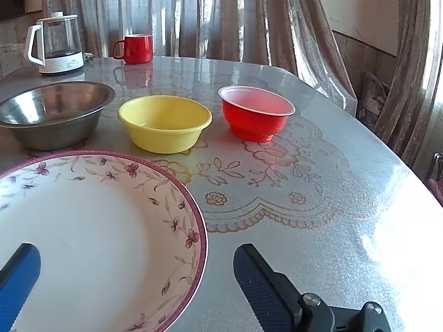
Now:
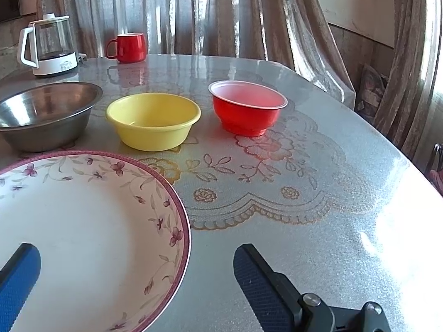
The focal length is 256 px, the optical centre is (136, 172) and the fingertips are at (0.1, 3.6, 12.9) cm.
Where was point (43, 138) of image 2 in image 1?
[53, 137]
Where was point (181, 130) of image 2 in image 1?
[192, 134]
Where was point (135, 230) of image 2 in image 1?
[150, 231]
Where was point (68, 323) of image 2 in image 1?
[84, 323]
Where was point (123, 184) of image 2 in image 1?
[136, 185]
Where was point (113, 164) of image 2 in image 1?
[127, 165]
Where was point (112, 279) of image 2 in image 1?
[128, 279]
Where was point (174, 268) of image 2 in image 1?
[192, 269]
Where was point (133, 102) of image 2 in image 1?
[145, 104]
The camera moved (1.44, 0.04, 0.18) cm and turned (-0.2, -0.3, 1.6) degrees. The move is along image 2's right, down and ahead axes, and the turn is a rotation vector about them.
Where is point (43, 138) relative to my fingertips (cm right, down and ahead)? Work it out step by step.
Match in image 1: (53, 137)
Lens distortion: too large to triangulate
Estimated depth ≈ 29.0 cm
Right of the camera ≈ -11.0 cm
Down from the camera ≈ -4.0 cm
From the fingertips = (right, down, depth) - fingertips = (-11.0, -4.0, 29.0) - (0.1, 3.6, 12.9) = (-11.1, -7.6, 16.1) cm
Between the fingers? no
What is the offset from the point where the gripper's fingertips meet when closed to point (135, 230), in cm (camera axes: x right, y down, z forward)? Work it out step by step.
Match in image 1: (150, 231)
Lens distortion: small
Corrected for the turn = (150, 231) rotated by (0.2, 0.3, -1.6) degrees = (153, 230)
Parallax in x = 153 - 135 = 18 px
Pixels from centre = 153 - 136 = 17 px
Depth = (focal length * move right - pixels from centre * move ahead) / parallax = (256 * 1.44 - 17 * 0.18) / 18 = (368.64 - 3.06) / 18 = 365.58 / 18 = 20.3 cm
Right of the camera = (x - centre x) * depth / focal length = (135 - 136) * 20.3 / 256 = -0.1 cm
Down from the camera = (y - centre y) * depth / focal length = (230 - 172) * 20.3 / 256 = 4.6 cm
From the fingertips = (right, down, depth) - fingertips = (-0.1, 4.6, 20.3) - (0.1, 3.6, 12.9) = (-0.2, 1.0, 7.4) cm
Between the fingers? no
